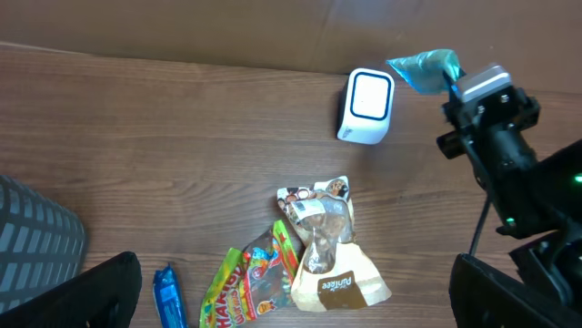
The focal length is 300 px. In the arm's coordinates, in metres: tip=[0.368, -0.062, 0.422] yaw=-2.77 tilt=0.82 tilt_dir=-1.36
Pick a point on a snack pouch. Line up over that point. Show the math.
Snack pouch: pixel (338, 281)
Spot straight below the gripper: (249, 270)
Gap right in the picture ≈ 0.144 m
Gap up in the picture ≈ -0.015 m
Picture right, in the arm's axes = (cos(yaw), sin(yaw)) = (cos(-2.77), sin(-2.77)) = (-0.932, -0.363)
Picture up, in the arm's axes = (-sin(yaw), cos(yaw)) = (0.363, -0.932)
Move = gap right × picture right + gap up × picture up = 0.144 × (-0.932, -0.363) + (-0.015) × (0.363, -0.932) = (-0.140, -0.038) m
Goal = tip + move = (0.368, -0.062) + (-0.140, -0.038) = (0.228, -0.100) m
Distance to move = √((-0.140)² + (-0.038)²) = 0.145 m
Lined up before moving (within 0.02 m)? 0.145 ≥ 0.02, so no
